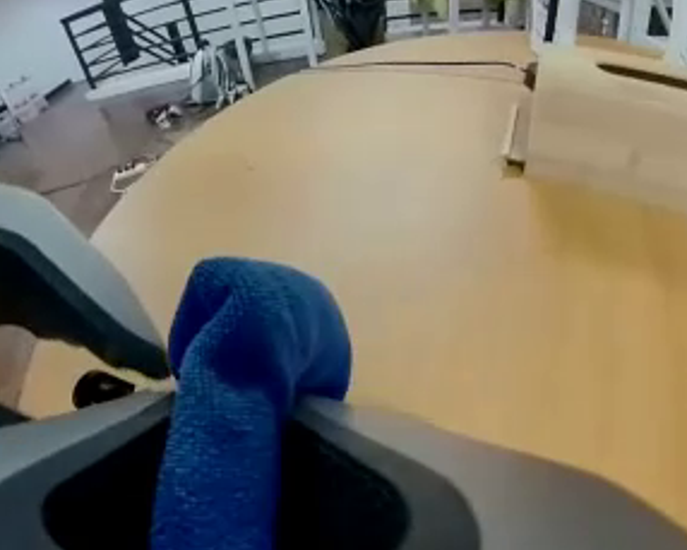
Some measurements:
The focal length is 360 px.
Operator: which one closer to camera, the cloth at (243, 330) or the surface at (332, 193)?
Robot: The cloth at (243, 330)
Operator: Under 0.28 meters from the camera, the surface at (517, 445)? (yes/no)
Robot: Yes
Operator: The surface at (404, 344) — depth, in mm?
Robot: 212 millimeters
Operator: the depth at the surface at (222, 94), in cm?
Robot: 219.4 centimeters
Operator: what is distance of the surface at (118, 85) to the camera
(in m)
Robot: 2.779 meters
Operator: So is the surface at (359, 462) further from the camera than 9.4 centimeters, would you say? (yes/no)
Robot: No
